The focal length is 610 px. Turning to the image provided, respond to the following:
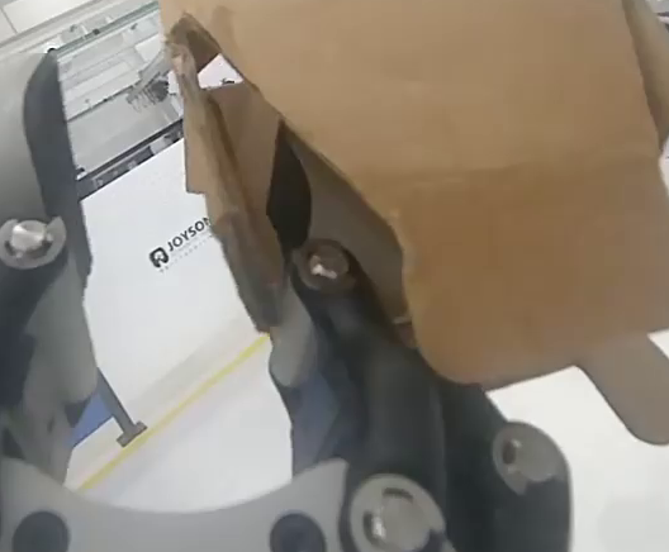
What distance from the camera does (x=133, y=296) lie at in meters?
3.131

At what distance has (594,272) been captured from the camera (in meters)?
0.095

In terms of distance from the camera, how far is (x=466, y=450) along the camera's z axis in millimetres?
84

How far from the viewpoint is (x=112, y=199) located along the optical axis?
303.1 cm

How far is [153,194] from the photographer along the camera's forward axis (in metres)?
3.135

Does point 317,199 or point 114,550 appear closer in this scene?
point 114,550

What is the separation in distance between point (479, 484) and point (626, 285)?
3.6cm

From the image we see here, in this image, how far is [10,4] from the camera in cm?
456.3

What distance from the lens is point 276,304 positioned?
96 mm

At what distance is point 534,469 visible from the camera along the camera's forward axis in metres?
0.082

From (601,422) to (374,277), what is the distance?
19.14 inches

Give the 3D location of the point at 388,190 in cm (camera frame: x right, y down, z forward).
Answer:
(0.7, -1.2, 8.7)

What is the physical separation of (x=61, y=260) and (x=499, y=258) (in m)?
0.061

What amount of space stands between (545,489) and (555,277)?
27mm

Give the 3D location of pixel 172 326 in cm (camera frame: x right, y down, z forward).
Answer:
(-83.2, 27.8, 323.9)

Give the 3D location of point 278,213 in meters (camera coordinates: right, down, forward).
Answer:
(-0.009, -0.010, 0.107)

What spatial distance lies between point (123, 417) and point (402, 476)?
333.3cm

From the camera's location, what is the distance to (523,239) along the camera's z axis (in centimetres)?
9.2
